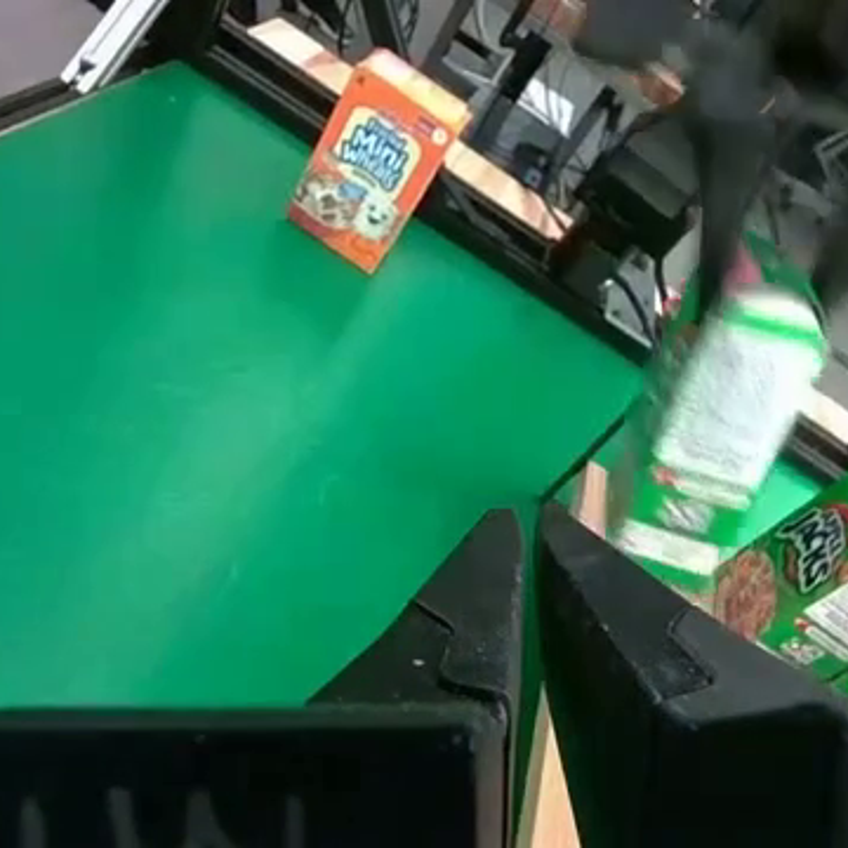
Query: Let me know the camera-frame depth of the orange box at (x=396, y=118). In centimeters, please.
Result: 47.3
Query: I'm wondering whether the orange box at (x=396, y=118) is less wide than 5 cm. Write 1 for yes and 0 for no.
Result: 0
